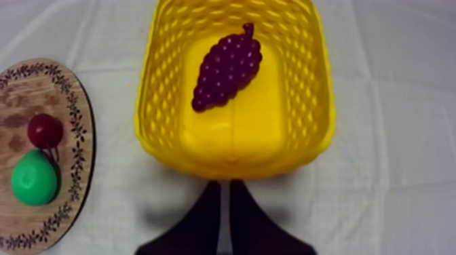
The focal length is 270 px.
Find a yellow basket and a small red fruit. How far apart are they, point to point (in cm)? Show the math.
Yellow basket: pixel (155, 88), depth: about 25.5 cm
Small red fruit: pixel (45, 130), depth: about 27.2 cm
Gap across the image: about 16.6 cm
Depth gap = 27.2 - 25.5 = 1.7 cm
Total distance = sqrt(gap across the image^2 + depth gap^2) = sqrt(16.6^2 + 1.7^2) = 16.7 cm
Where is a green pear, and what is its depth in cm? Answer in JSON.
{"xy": [34, 178], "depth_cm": 24.0}
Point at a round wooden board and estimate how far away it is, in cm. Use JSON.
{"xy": [76, 114], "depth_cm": 30.8}
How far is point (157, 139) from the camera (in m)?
0.242
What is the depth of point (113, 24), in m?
0.362
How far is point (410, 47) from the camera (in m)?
0.389
